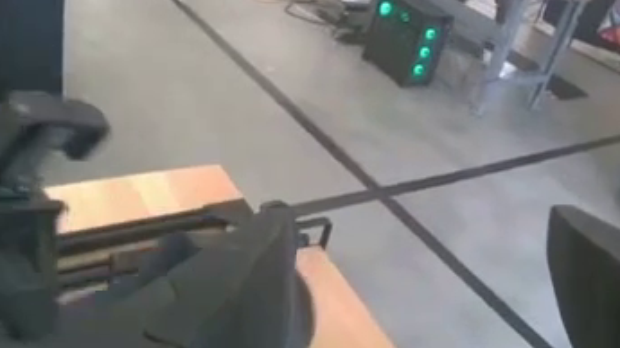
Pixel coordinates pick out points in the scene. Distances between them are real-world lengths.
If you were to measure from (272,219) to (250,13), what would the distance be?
13.136ft

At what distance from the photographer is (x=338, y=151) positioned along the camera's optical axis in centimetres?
272.7

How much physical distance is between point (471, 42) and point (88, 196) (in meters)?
3.19

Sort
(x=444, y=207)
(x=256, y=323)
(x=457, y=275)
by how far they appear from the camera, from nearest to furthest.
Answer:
(x=256, y=323) → (x=457, y=275) → (x=444, y=207)

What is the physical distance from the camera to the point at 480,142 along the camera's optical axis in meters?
3.14

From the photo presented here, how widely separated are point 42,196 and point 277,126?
2461 mm

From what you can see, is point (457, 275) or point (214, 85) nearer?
point (457, 275)

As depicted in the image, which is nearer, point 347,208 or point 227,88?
point 347,208

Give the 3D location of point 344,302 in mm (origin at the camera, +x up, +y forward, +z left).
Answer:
(-115, 534, -32)

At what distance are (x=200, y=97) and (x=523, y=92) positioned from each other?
2322 mm

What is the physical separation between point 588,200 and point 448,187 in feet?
2.68

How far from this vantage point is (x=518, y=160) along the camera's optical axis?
3.09 metres

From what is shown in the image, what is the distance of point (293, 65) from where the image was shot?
3.42 meters

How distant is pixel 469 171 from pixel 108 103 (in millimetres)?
1714

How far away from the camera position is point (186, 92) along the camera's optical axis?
283.5cm

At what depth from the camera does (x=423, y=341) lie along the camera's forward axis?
1.90 meters

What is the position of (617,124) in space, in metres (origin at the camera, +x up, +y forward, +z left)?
(0.340, 3.870, -2.140)

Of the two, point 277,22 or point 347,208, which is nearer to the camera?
point 347,208

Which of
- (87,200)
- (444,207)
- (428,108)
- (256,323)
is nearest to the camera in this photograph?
(256,323)

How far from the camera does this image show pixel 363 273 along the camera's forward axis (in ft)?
6.91

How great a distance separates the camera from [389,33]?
3586mm

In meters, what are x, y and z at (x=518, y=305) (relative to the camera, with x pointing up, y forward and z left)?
(-0.489, 2.131, -0.772)

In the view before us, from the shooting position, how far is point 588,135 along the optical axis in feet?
11.81
